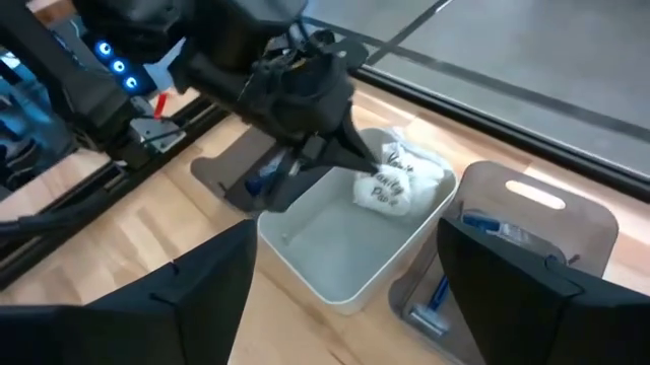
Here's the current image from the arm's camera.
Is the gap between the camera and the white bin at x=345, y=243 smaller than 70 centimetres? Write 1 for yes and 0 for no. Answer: 1
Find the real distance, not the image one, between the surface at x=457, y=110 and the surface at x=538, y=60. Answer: About 174.8 centimetres.
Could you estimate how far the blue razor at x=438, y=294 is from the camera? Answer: About 35.3 centimetres.
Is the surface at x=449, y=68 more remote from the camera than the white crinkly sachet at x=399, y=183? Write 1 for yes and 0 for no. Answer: 1
